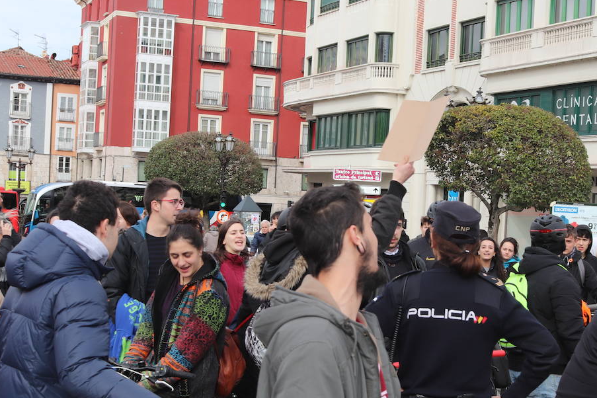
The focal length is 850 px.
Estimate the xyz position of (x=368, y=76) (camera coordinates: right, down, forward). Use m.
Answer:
(2.97, -5.18, 36.14)

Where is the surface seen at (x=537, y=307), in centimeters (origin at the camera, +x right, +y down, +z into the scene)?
(171, 78, 603)

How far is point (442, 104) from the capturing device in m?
4.74

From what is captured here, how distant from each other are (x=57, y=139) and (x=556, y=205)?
62.3m

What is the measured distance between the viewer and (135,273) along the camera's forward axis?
20.6ft

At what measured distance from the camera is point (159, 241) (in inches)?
257

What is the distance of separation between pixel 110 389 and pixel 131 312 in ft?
9.70

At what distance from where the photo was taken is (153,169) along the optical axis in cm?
5086

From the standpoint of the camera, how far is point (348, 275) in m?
2.42

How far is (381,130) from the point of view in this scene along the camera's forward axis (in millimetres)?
35926

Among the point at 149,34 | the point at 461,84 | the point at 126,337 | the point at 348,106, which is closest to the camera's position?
the point at 126,337

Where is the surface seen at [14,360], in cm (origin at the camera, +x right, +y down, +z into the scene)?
(-118, 67, 359)

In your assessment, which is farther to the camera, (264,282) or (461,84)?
(461,84)

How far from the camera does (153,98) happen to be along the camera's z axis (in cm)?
5984

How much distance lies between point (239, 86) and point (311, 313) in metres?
60.1

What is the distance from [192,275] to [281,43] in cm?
5907

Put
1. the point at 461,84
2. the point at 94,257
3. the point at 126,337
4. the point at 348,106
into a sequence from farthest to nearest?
the point at 348,106 → the point at 461,84 → the point at 126,337 → the point at 94,257

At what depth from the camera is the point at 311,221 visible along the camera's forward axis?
245 centimetres

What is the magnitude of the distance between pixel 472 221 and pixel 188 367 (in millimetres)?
1803

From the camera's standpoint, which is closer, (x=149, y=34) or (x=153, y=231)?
(x=153, y=231)

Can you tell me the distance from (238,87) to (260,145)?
4.43 meters

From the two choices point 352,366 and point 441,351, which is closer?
point 352,366

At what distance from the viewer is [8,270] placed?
11.8 ft
